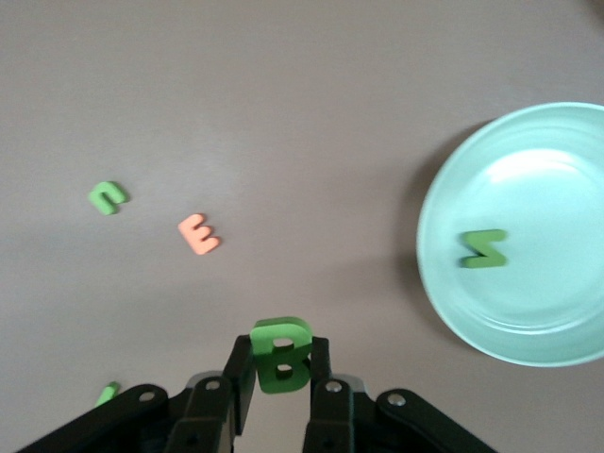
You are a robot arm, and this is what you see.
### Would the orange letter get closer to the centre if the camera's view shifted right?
no

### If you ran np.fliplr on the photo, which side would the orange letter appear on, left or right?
right

